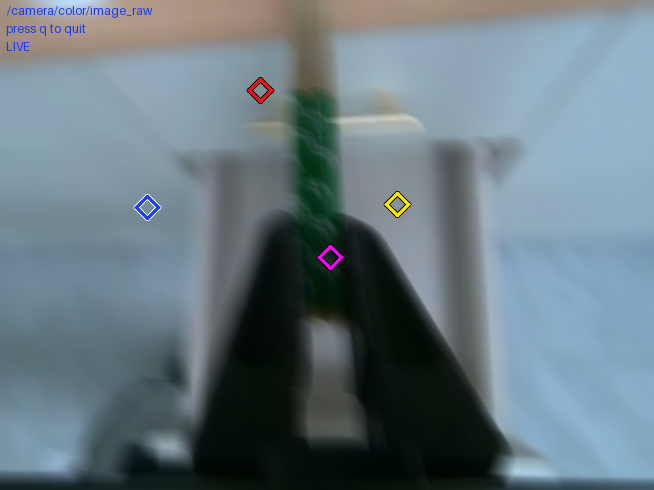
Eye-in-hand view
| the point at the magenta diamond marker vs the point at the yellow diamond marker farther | point at the yellow diamond marker |
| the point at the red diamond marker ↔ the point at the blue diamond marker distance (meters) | 0.419 |
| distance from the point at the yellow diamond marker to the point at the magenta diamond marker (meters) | 0.569 |
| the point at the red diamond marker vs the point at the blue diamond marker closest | point at the red diamond marker |
